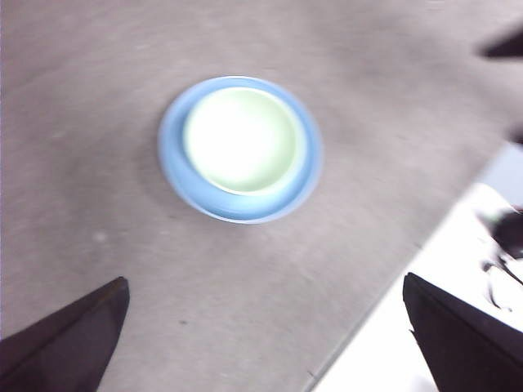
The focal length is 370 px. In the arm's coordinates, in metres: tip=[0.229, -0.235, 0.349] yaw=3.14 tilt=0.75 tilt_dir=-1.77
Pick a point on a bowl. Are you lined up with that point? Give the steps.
Bowl: pixel (243, 139)
Spot straight below the gripper: (220, 327)
Error right in the image ~ 0.022 m
Error up in the image ~ 0.237 m
Image right, in the arm's axes = (cos(yaw), sin(yaw)) = (cos(3.14), sin(3.14)) = (-1.000, 0.002)
Image up, in the arm's axes = (-sin(yaw), cos(yaw)) = (-0.002, -1.000)
Move = error right * image right + error up * image up = 0.022 * (-1.000, 0.002) + 0.237 * (-0.002, -1.000) = (-0.022, -0.237) m
Goal = tip + move = (0.229, -0.235) + (-0.022, -0.237) = (0.207, -0.472) m
Length of the move = sqrt((-0.022)**2 + (-0.237)**2) = 0.238 m
Lined up (within 0.02 m)? 0.238 >= 0.02, so no
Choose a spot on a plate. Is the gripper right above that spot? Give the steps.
Plate: pixel (173, 167)
Spot straight below the gripper: (220, 327)
Error right in the image ~ -0.065 m
Error up in the image ~ 0.183 m
Image right, in the arm's axes = (cos(yaw), sin(yaw)) = (cos(3.14), sin(3.14)) = (-1.000, 0.002)
Image up, in the arm's axes = (-sin(yaw), cos(yaw)) = (-0.002, -1.000)
Move = error right * image right + error up * image up = -0.065 * (-1.000, 0.002) + 0.183 * (-0.002, -1.000) = (0.065, -0.183) m
Goal = tip + move = (0.229, -0.235) + (0.065, -0.183) = (0.294, -0.418) m
Length of the move = sqrt(0.065**2 + (-0.183)**2) = 0.194 m
Lined up (within 0.02 m)? 0.194 >= 0.02, so no
